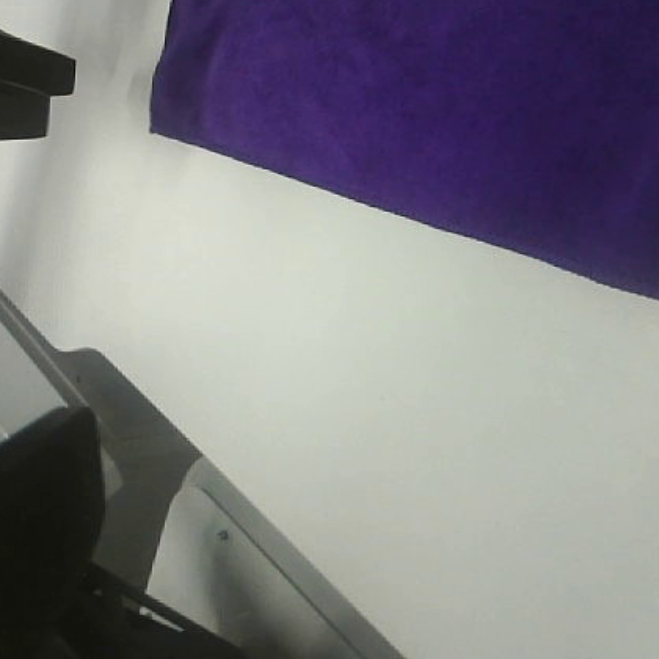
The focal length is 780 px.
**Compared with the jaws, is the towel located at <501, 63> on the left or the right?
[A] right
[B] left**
[A]

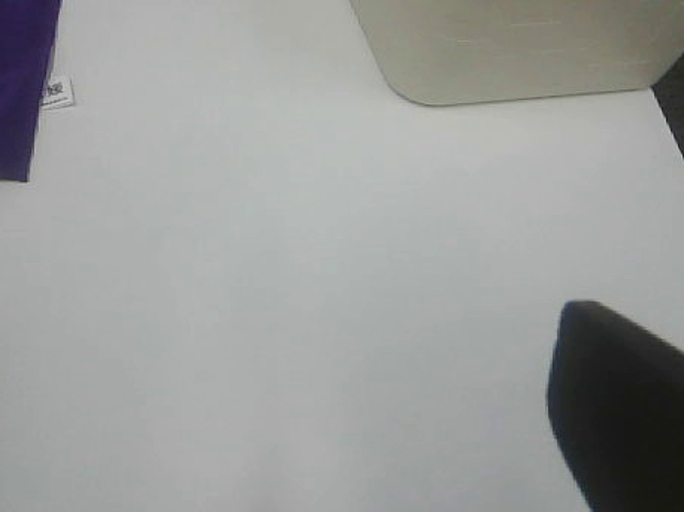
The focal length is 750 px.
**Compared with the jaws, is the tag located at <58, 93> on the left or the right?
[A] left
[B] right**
[A]

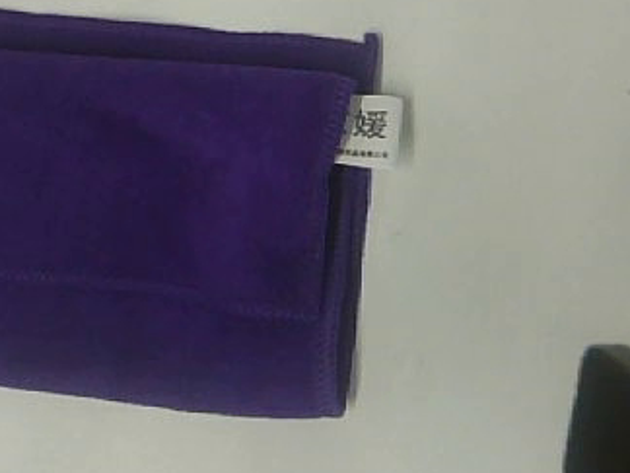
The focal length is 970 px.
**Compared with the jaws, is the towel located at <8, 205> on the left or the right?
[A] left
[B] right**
[A]

